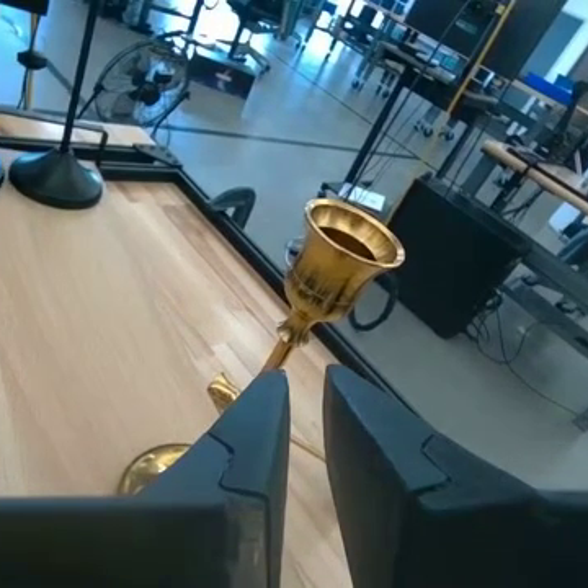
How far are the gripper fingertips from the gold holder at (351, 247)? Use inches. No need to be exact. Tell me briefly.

Looks like 3 inches.

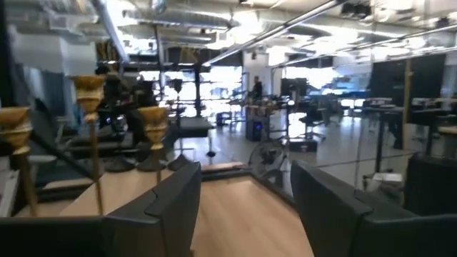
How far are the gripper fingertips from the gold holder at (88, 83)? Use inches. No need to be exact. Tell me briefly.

Looks like 8 inches.

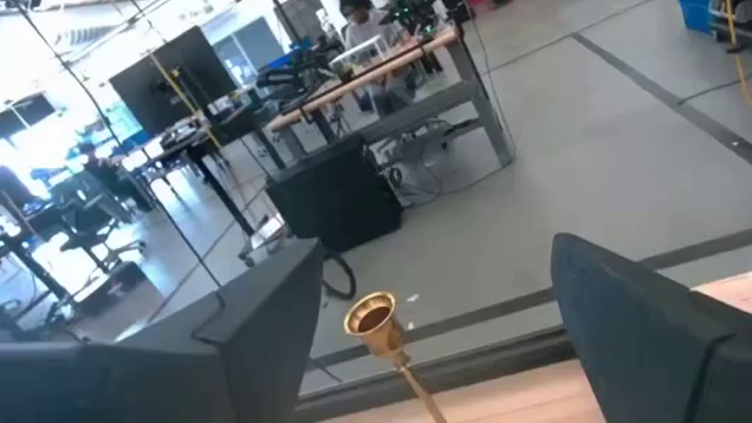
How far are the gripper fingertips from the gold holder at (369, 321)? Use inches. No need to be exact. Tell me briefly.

Looks like 7 inches.

